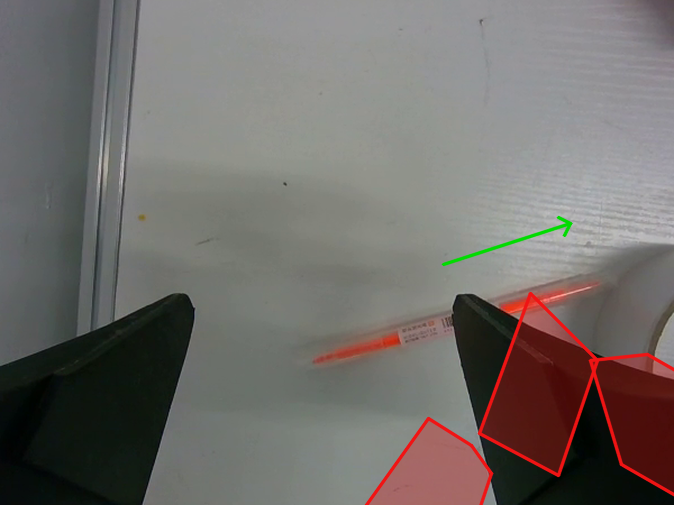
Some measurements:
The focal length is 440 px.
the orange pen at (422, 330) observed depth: 21.2 cm
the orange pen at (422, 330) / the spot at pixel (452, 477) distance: 7.5 cm
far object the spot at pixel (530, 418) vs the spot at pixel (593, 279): The spot at pixel (593, 279)
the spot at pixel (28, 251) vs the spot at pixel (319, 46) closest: The spot at pixel (319, 46)
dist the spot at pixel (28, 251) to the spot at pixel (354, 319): 21.3 cm
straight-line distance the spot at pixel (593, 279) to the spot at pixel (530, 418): 13.3 cm
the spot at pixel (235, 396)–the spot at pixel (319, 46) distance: 18.6 cm
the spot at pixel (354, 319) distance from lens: 22.0 cm
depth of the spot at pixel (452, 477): 21.4 cm
